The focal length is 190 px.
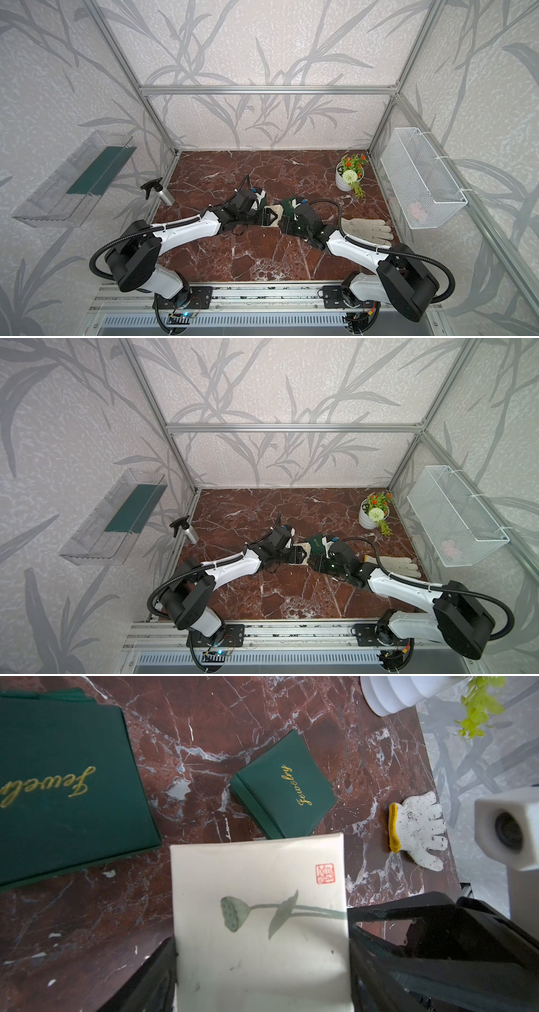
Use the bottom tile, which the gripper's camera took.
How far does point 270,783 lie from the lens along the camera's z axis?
0.17 m

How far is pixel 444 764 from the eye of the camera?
1.553ft

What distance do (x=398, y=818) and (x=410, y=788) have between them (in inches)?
4.56

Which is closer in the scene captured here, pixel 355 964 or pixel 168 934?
pixel 355 964

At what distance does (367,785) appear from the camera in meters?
0.31

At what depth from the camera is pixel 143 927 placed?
0.14 meters

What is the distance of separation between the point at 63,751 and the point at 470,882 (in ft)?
2.49

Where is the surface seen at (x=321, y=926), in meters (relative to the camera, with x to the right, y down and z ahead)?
(0.025, 0.037, 0.089)

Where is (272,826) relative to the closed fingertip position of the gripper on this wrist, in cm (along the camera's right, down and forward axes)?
(0.4, -6.5, 7.3)

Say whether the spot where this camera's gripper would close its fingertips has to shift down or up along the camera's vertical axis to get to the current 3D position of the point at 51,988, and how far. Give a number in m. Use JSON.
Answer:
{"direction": "down", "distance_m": 0.032}

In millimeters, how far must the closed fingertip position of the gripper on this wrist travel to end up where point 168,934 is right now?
95

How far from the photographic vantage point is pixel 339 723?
287 mm

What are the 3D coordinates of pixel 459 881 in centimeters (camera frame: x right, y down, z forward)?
(51.2, 9.5, 50.5)

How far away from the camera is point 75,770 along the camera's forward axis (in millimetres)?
103

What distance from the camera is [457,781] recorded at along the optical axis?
0.46 metres

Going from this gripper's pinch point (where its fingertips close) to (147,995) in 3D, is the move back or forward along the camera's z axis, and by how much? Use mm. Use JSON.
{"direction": "back", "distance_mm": 27}

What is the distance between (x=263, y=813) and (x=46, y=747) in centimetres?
13.2

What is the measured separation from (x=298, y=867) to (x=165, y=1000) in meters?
0.08

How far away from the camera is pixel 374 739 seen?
0.34 m

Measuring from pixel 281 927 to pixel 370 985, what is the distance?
40 mm

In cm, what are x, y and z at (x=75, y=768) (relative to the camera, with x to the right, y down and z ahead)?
(-10.5, -3.8, 10.3)

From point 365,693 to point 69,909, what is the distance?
458mm

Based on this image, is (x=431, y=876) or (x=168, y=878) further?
(x=431, y=876)

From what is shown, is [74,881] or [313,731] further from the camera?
[313,731]

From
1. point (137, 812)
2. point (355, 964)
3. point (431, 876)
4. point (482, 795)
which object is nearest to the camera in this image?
point (355, 964)

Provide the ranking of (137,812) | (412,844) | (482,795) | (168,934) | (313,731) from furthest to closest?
(482,795) → (412,844) → (313,731) → (168,934) → (137,812)

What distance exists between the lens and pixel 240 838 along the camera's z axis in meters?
0.19
